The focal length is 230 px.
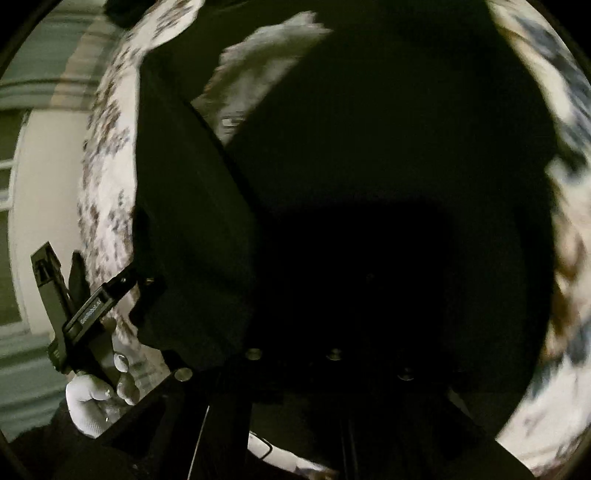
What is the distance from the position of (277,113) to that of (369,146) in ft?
0.261

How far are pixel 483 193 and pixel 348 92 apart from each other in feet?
0.363

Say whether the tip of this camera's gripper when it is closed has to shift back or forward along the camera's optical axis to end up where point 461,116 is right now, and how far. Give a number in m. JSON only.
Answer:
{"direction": "back", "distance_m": 0.035}

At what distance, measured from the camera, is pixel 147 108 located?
0.223 metres

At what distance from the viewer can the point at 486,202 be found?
3.91 inches

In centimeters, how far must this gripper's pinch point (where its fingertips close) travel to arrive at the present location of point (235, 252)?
7.9

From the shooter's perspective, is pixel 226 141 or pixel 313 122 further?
pixel 226 141

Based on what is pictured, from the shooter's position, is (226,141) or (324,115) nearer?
(324,115)

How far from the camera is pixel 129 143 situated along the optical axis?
0.358 metres

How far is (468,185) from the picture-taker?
104mm

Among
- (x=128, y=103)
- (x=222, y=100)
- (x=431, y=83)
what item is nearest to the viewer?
(x=431, y=83)

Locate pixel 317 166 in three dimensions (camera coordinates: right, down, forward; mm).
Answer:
(17, -57, 149)

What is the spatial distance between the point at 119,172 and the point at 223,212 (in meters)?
0.436

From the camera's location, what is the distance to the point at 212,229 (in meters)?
0.192

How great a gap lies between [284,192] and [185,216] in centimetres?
10.8

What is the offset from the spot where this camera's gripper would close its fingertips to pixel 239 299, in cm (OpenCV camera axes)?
(-4.6, 0.5, 5.6)

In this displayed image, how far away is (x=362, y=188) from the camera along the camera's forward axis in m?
0.137

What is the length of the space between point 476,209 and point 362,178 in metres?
0.078

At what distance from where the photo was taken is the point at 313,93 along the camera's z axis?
0.457 feet

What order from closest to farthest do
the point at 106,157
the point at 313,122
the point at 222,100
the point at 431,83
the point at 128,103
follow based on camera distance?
1. the point at 431,83
2. the point at 313,122
3. the point at 222,100
4. the point at 128,103
5. the point at 106,157

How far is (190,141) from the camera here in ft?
0.652

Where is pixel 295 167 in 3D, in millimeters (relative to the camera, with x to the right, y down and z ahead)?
(2, -59, 158)

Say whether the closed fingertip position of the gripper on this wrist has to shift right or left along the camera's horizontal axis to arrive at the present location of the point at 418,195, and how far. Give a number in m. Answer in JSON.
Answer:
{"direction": "right", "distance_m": 0.075}

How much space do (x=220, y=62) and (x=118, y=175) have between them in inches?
15.81

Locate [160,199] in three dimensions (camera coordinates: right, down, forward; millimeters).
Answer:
(-149, -57, 222)

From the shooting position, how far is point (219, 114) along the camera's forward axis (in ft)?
0.632
